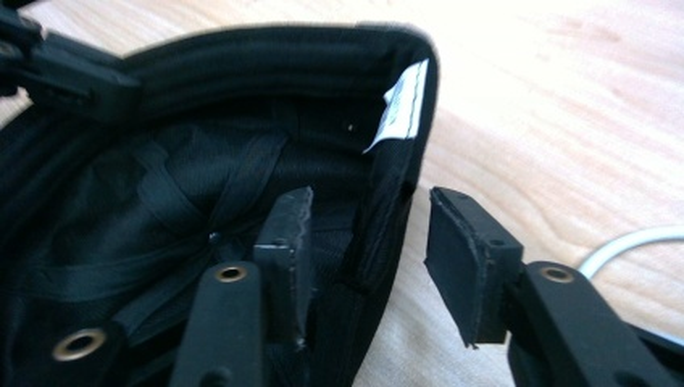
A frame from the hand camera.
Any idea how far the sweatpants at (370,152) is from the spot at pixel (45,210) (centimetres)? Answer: I can't see the sweatpants here.
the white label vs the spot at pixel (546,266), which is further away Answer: The white label, I'd say.
